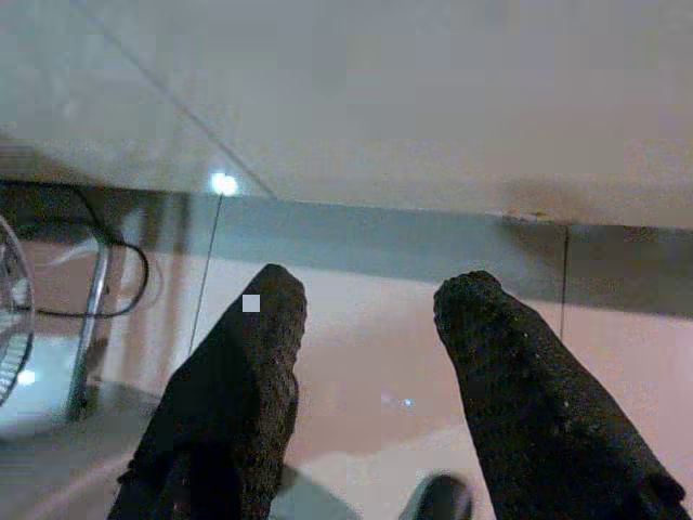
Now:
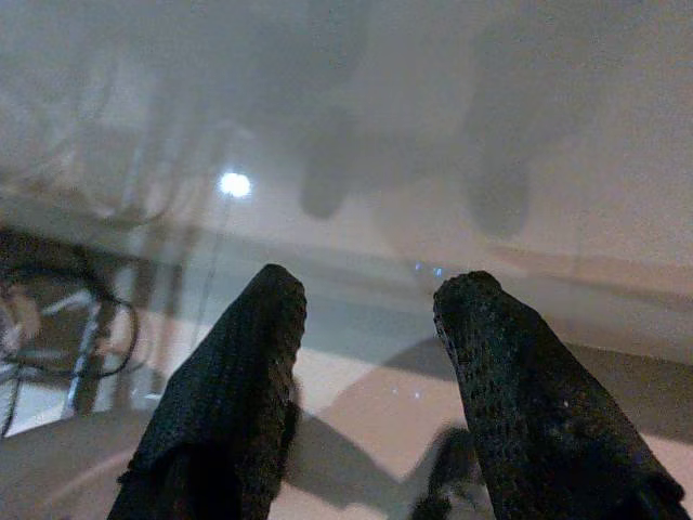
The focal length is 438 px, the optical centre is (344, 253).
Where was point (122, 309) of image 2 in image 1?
[131, 253]
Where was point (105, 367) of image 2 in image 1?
[118, 308]
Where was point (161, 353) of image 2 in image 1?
[173, 290]
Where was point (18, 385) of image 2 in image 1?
[31, 335]
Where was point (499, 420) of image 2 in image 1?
on the gripper
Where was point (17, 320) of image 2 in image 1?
[25, 274]
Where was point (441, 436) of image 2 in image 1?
hidden
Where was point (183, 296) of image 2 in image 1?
[192, 233]
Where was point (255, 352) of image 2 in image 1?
on the gripper
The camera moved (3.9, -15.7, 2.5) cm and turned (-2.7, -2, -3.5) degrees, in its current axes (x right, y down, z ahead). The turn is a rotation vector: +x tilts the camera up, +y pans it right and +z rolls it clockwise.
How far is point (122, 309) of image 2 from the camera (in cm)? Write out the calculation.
Same point in image 1: (131, 253)
Lens distortion: small
With the camera's turn undone = (131, 253) rotated by (2.7, 2, 3.5) degrees = (150, 220)
Parallax in y = 220 - 309 = -89 px
Pixels from centre = 220 - 253 = -33 px
Depth = (focal length * move down - pixels from centre * move ahead) / parallax = (438 * (-15.7) - (-33) * 2.5) / (-89) = (-6876.6 - (-82.5)) / (-89) = -6794.1 / (-89) = 76.3 cm
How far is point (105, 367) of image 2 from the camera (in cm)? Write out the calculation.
Same point in image 1: (118, 308)
Lens distortion: small
With the camera's turn undone = (118, 308) rotated by (2.7, 2, 3.5) degrees = (136, 273)
Parallax in y = 273 - 367 = -94 px
Pixels from centre = 273 - 253 = 20 px
Depth = (focal length * move down - pixels from centre * move ahead) / parallax = (438 * (-15.7) - 20 * 2.5) / (-94) = (-6876.6 - 50) / (-94) = -6926.6 / (-94) = 73.7 cm
